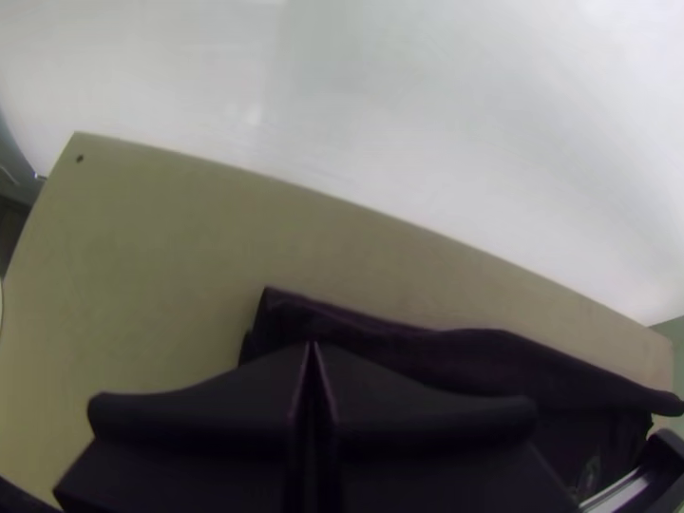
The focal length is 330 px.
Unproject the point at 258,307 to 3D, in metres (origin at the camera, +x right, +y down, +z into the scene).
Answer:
(-0.054, 0.034, 0.209)

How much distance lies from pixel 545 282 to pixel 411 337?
0.649 ft

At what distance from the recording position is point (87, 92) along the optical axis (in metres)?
0.294

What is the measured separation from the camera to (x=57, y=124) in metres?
0.348

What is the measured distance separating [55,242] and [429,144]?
1.216ft

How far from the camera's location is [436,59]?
0.243 meters

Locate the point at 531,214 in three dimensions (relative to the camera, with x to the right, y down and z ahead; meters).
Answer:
(0.275, -0.061, 0.415)

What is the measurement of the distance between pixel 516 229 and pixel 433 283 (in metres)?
0.280

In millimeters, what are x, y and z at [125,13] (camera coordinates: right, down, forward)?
(-202, -242, 200)

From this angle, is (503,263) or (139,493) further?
(503,263)

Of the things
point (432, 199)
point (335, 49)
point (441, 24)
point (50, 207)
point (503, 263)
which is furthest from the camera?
point (432, 199)

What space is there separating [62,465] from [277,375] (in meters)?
0.212

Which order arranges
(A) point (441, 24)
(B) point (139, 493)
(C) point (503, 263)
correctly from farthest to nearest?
(C) point (503, 263)
(A) point (441, 24)
(B) point (139, 493)

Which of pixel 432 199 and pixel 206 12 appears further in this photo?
pixel 432 199

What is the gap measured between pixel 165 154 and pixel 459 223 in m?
0.399

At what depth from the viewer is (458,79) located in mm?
257

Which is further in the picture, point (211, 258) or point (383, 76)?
point (383, 76)

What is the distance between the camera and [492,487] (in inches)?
1.27

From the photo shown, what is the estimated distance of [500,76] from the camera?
0.241 metres

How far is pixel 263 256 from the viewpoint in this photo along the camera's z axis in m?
0.223

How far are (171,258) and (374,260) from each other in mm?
149

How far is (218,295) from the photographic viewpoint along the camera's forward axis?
0.204 meters

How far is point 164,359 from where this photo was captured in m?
0.178
